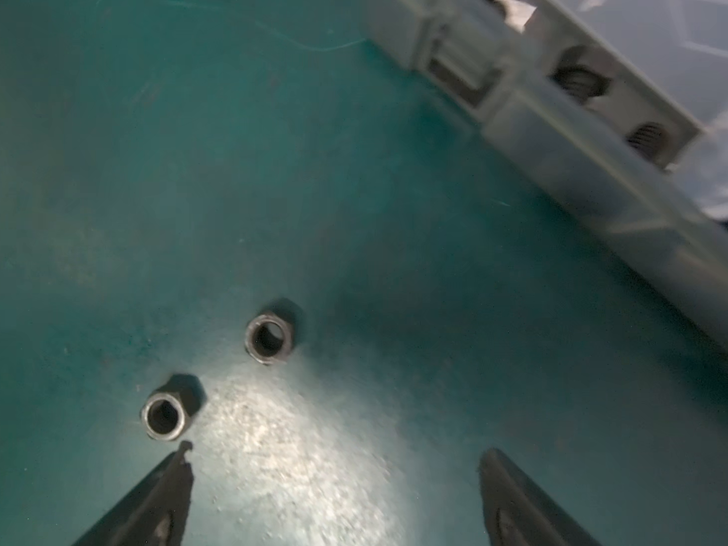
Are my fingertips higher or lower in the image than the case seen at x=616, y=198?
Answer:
lower
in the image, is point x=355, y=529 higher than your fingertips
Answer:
no
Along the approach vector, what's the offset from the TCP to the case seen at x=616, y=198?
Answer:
61 mm
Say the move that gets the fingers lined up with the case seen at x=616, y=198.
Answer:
right: 106 mm, then up: 56 mm
